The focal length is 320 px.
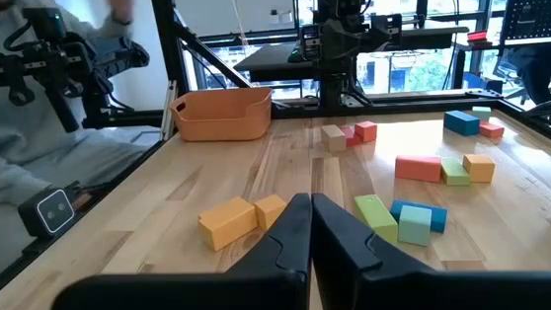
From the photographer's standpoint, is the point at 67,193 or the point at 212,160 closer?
the point at 67,193

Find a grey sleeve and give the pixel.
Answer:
(2, 179)

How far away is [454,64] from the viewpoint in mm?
2296

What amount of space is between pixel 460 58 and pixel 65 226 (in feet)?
8.418

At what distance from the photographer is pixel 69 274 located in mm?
343

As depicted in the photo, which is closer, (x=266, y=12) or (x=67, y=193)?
(x=67, y=193)

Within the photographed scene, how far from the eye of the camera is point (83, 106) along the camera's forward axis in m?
0.828

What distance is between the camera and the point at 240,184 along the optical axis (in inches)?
19.25

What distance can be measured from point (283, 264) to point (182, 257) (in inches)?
12.67

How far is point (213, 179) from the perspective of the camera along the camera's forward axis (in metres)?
0.513

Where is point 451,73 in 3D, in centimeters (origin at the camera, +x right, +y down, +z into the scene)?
(132.7, -61.3, 237.1)

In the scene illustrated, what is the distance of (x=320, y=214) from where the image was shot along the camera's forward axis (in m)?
0.087

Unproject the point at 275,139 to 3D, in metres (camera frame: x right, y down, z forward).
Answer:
(0.001, -0.030, 0.640)

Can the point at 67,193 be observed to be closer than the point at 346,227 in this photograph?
No

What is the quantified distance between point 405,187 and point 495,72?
2.959m

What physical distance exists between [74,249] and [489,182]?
21.13 inches

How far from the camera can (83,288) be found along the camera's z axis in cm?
3.6

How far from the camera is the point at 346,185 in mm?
461
